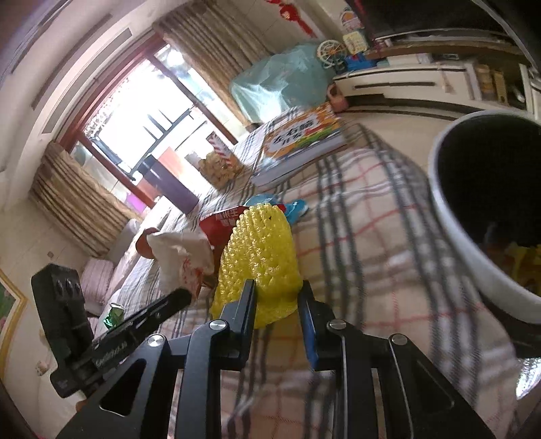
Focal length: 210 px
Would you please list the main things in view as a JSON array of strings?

["black gripper", "crumpled yellow item", "red item", "blue item", "checked cloth", "large bowl-like container", "window", "curtains"]

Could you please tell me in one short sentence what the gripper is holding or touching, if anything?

The gripper is holding a crumpled yellow item between its fingers.

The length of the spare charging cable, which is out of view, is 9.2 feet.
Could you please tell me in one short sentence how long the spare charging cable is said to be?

The spare charging cable is 9.2 feet long.

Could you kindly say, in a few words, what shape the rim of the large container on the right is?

Round and curved

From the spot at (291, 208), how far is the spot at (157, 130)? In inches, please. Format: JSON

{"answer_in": 158.5}

